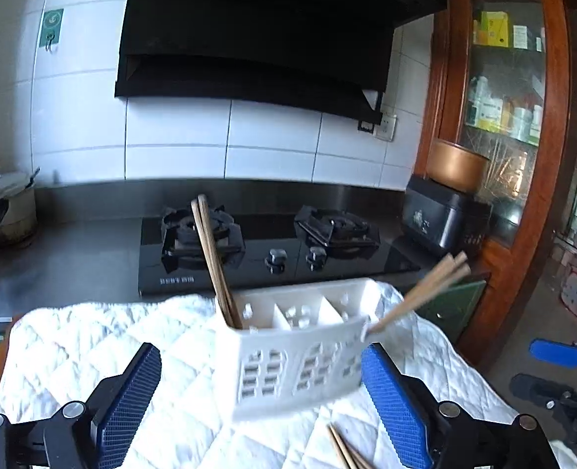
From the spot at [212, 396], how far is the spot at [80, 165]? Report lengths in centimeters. 82.7 cm.
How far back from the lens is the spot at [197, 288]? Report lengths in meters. 0.574 m.
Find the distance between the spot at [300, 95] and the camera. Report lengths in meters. 0.912 m.
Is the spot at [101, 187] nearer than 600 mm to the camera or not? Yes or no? No.
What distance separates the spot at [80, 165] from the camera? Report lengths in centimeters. 77.4 cm.
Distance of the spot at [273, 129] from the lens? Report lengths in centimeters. 98.9 cm.
